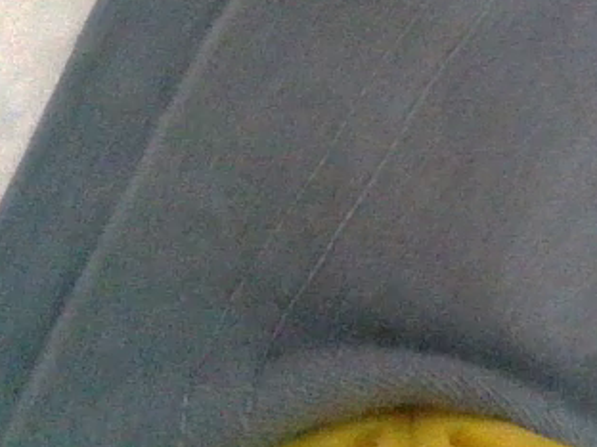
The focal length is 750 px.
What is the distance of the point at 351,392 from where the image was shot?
85 millimetres

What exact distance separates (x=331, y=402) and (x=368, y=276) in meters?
0.01

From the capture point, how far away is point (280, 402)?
0.09m

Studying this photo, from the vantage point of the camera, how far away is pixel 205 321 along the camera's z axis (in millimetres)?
85

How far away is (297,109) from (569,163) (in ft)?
0.10

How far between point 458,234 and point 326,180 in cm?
1.6

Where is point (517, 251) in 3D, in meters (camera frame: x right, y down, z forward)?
(0.024, 0.003, 0.082)

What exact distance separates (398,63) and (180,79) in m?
0.02

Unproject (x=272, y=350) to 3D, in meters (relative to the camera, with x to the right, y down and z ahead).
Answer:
(-0.003, 0.014, 0.086)

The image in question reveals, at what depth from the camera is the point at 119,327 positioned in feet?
0.28

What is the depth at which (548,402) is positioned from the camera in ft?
0.29

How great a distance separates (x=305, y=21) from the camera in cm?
7.6

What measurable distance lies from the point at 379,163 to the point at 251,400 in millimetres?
30

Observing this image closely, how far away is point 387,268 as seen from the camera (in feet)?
0.27

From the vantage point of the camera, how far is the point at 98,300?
0.09m

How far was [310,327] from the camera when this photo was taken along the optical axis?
0.279ft

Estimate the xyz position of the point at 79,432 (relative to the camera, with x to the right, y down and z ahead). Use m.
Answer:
(-0.024, 0.023, 0.089)

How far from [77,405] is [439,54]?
0.06 m
